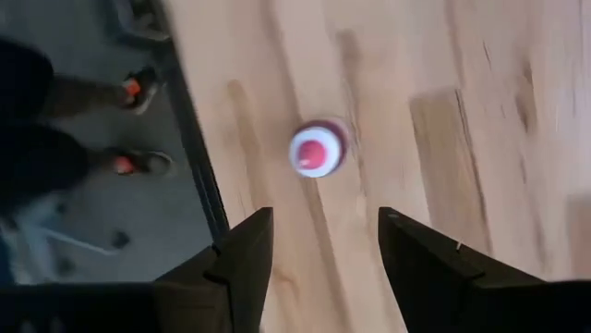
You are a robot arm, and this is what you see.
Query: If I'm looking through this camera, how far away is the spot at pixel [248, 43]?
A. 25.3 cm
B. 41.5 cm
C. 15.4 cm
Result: A
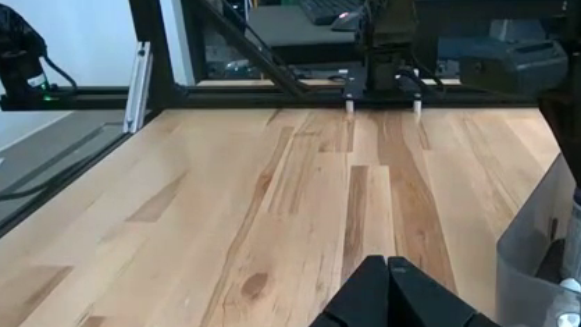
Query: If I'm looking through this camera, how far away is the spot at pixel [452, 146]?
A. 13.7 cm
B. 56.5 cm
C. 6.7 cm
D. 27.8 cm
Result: B
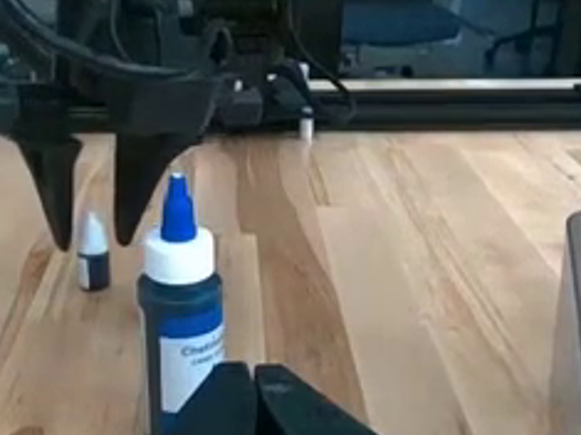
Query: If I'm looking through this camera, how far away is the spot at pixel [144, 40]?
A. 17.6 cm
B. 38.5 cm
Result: B
